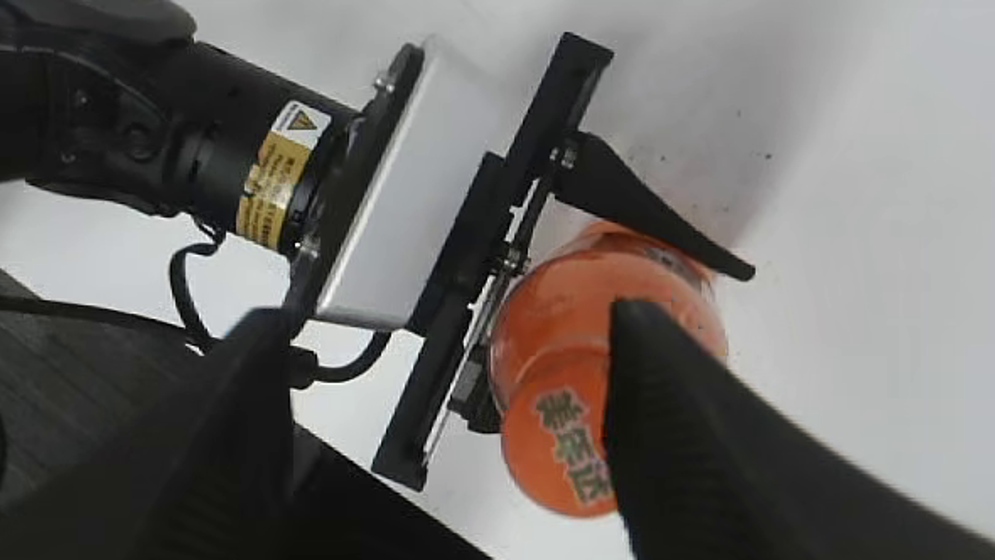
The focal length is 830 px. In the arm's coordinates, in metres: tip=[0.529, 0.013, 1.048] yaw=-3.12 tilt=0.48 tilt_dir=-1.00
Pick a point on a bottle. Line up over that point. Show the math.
Bottle: at (550, 334)
Where the gripper would land: (534, 287)
Offset right in the picture ~ 0.006 m
Offset up in the picture ~ -0.007 m
Picture right, in the arm's axes = (cos(yaw), sin(yaw)) = (cos(-3.12), sin(-3.12)) = (-1.000, -0.022)
Picture up, in the arm's axes = (-sin(yaw), cos(yaw)) = (0.022, -1.000)
Move = offset right * picture right + offset up * picture up = 0.006 * (-1.000, -0.022) + (-0.007) * (0.022, -1.000) = (-0.006, 0.007) m
Target = tip + move = (0.529, 0.013) + (-0.006, 0.007) = (0.523, 0.020) m
Distance to move = sqrt((-0.006)**2 + 0.007**2) = 0.009 m
Lined up to begin with (within 0.02 m)? 0.009 < 0.02, so yes
